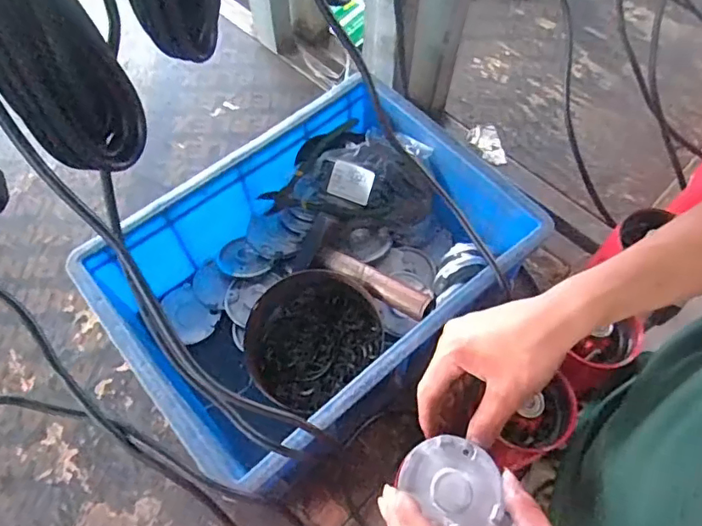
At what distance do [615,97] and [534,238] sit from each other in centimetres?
43.5

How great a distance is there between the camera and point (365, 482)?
0.559 m

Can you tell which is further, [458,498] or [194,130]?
[194,130]

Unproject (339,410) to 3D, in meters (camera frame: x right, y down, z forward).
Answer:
(-0.009, 0.126, 0.455)

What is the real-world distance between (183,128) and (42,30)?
1.731ft

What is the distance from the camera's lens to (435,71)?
70.7 centimetres

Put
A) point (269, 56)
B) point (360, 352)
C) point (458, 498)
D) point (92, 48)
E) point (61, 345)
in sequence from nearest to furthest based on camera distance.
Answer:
point (92, 48) < point (458, 498) < point (360, 352) < point (61, 345) < point (269, 56)

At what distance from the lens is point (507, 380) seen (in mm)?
388

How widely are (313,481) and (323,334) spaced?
152 mm

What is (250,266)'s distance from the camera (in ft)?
2.125

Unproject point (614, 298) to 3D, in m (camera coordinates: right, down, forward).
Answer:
(0.185, 0.025, 0.375)

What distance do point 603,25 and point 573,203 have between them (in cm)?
39.8

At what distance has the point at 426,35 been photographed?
65.9 centimetres

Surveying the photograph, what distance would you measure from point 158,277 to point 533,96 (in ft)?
2.018

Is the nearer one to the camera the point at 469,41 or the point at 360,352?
the point at 360,352

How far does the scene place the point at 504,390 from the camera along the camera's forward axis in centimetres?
39.0

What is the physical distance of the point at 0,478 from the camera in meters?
0.563

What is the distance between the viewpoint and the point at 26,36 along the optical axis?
267mm

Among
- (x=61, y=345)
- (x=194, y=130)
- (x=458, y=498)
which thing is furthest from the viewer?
(x=194, y=130)

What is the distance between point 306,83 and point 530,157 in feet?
1.191

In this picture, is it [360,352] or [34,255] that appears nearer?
[360,352]

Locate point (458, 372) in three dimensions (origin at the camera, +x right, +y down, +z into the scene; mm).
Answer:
(82, 83, 408)

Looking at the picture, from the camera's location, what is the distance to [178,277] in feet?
2.151
